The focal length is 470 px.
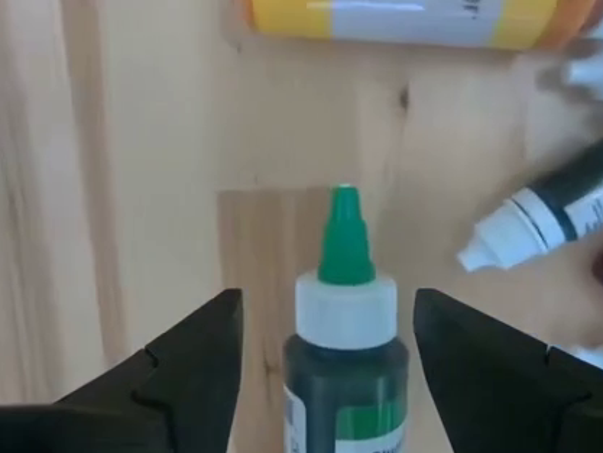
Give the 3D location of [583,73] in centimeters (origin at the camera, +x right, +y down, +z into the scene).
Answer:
(7.0, -3.8, 11.9)

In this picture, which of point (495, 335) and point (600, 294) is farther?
point (600, 294)

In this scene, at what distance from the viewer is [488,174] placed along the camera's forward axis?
0.135 m

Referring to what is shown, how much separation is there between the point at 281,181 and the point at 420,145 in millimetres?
42

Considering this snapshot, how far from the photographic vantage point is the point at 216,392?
0.079m

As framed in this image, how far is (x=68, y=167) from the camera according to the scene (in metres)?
0.146

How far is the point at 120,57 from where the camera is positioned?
0.138 metres

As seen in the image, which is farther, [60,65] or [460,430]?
[60,65]

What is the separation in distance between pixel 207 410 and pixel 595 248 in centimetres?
11.9

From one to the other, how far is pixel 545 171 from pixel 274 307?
0.292 ft

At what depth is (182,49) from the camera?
0.136m

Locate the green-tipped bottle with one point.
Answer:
[344,346]

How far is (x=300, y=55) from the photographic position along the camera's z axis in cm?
13.3

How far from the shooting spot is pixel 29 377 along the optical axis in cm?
16.3

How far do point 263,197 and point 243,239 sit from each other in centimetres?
1.5

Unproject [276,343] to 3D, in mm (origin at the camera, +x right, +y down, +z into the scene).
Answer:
(-8, 38, 151)

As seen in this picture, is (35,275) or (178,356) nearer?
(178,356)

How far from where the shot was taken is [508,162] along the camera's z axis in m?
0.134
